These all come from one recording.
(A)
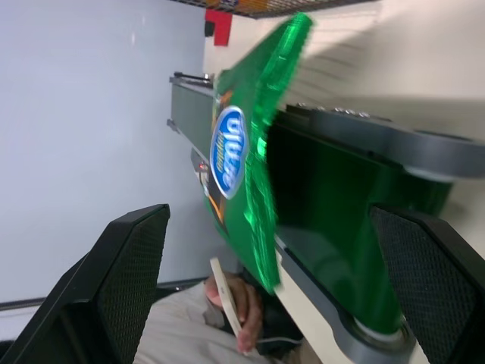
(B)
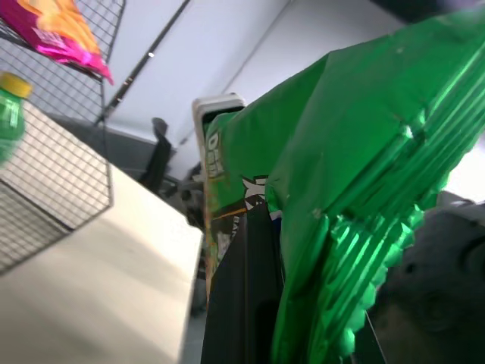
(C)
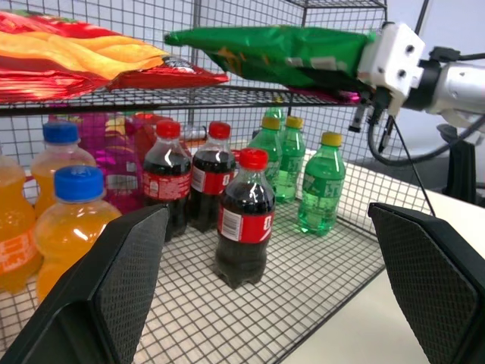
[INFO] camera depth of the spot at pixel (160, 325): 10.9 in
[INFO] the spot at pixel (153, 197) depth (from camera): 14.0 in
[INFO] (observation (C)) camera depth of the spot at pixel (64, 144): 10.8 in
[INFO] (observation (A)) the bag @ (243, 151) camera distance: 5.4 in
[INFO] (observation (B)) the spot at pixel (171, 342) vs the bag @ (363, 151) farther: the spot at pixel (171, 342)
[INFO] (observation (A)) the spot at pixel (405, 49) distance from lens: 7.7 in
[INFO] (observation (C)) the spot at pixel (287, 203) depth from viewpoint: 21.6 in
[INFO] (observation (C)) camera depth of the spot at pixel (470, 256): 2.5 in
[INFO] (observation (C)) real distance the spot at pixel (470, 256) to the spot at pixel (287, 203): 19.1 in
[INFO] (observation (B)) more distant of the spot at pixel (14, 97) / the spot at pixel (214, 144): the spot at pixel (14, 97)
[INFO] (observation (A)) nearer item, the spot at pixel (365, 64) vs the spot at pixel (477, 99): the spot at pixel (477, 99)
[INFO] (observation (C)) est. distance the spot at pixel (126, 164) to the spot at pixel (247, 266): 9.7 in
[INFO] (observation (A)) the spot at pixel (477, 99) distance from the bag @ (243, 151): 5.1 in
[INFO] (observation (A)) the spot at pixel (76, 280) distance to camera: 2.4 in
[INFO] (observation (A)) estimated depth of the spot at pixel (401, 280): 3.3 in
